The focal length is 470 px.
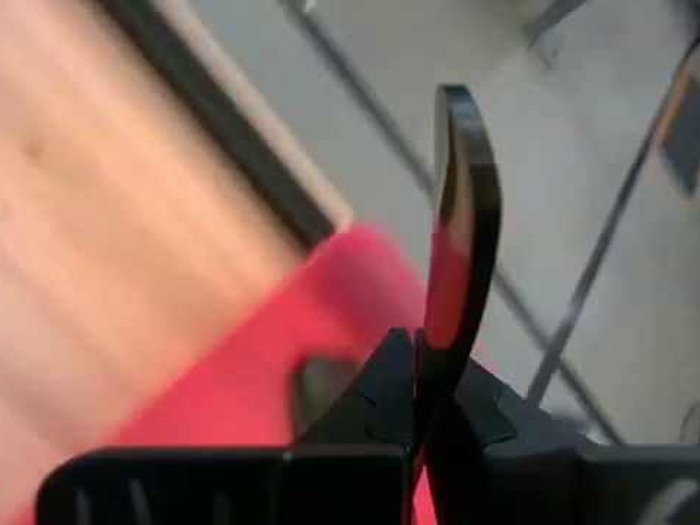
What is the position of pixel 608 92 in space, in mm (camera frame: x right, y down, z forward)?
(1441, -945, 2539)

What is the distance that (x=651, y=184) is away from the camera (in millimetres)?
2545

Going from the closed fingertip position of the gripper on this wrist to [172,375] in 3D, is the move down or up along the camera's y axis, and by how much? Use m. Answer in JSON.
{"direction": "down", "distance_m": 0.030}

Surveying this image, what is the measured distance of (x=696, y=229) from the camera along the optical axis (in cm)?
275.0

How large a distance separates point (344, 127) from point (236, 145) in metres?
1.237

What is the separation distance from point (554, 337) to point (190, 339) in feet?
5.730

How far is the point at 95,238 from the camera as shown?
0.205m

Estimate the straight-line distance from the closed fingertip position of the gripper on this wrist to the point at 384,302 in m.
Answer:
0.106

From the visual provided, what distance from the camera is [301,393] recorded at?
23.0cm

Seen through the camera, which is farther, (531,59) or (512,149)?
(531,59)

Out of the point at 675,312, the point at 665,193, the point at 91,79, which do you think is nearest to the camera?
the point at 91,79

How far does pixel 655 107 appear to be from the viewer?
286.3 centimetres

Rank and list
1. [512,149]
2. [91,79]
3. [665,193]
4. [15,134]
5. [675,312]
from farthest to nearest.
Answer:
[665,193], [675,312], [512,149], [91,79], [15,134]

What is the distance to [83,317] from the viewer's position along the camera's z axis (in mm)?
195

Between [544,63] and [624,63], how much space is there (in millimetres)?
963

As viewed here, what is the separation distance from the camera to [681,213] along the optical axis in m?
2.683

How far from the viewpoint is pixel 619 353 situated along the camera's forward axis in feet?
6.378

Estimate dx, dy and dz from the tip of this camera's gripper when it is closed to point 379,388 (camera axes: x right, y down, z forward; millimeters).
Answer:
(-11, 1, -34)

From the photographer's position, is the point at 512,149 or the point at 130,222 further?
the point at 512,149

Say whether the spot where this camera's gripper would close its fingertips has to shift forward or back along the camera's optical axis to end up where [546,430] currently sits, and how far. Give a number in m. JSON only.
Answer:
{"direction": "back", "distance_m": 0.048}

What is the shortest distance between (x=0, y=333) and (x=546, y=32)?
2.632 metres

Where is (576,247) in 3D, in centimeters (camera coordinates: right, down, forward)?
(97.2, -6.5, 196.6)

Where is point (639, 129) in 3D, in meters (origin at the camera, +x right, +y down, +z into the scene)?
(1.684, -0.775, 2.643)

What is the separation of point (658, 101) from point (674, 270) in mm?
1210

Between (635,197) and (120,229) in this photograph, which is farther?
(635,197)

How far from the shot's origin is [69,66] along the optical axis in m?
0.217

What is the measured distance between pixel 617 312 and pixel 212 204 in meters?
2.194
